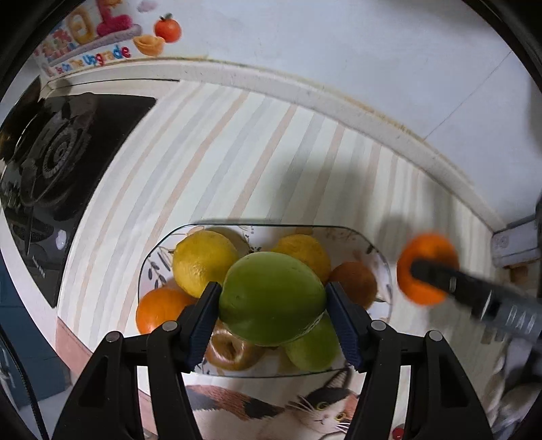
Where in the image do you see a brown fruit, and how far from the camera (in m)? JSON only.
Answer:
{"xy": [356, 281], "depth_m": 0.176}

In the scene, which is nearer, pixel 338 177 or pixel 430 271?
pixel 430 271

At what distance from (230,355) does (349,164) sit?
0.269 meters

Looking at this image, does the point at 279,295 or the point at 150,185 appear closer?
the point at 279,295

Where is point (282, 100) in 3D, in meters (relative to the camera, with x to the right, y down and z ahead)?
(0.016, -0.206, 0.284)

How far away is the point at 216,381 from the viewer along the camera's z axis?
0.626ft

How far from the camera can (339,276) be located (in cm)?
18.3

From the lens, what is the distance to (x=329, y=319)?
6.75 inches

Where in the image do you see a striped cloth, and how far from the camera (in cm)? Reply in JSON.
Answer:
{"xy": [237, 152], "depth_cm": 25.7}

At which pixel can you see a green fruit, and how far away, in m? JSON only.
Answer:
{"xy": [271, 297], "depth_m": 0.098}

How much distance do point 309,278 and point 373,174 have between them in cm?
22.9

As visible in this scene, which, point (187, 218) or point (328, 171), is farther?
point (328, 171)

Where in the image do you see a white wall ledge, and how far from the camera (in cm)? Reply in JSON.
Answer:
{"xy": [304, 97], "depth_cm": 26.3}

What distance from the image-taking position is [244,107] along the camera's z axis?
0.276m

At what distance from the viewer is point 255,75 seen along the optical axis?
0.249 m

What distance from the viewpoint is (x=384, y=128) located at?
0.826ft

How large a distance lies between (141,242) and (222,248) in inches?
5.16

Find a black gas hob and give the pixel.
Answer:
[57,162]

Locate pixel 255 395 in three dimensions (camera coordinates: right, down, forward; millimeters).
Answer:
(-20, 197, 190)

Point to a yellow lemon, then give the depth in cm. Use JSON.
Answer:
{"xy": [202, 261], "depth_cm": 15.8}

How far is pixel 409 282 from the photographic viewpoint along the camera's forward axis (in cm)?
13.0

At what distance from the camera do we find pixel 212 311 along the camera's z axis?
0.097m

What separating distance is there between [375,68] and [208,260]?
0.949 ft
